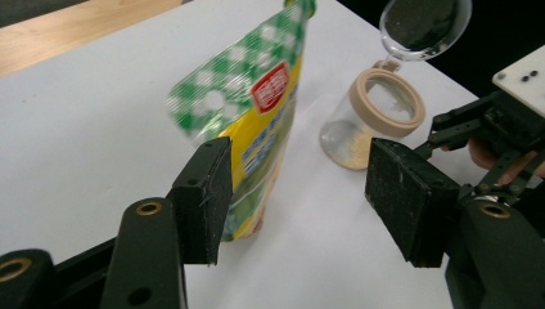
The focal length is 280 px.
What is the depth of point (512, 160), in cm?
25.3
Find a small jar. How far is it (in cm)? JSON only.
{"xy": [379, 111], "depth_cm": 26.4}
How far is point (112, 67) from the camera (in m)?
0.316
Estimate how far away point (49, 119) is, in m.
0.266
